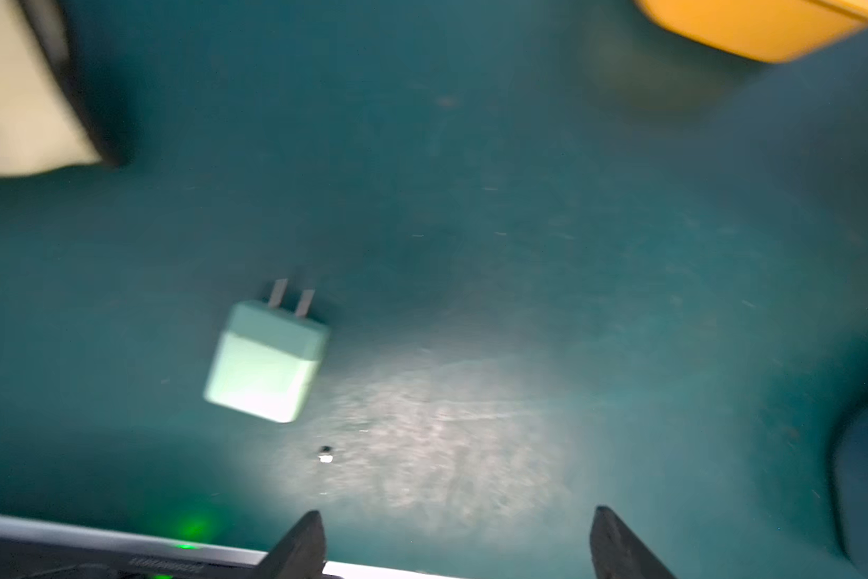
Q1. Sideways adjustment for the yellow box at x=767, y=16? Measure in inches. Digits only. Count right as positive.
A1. 6.0

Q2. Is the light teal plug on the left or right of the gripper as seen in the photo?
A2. left

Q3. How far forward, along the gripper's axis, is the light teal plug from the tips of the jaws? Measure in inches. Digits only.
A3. 3.0

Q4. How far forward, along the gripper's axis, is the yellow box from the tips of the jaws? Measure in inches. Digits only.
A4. 6.0

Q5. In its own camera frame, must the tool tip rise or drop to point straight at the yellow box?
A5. up

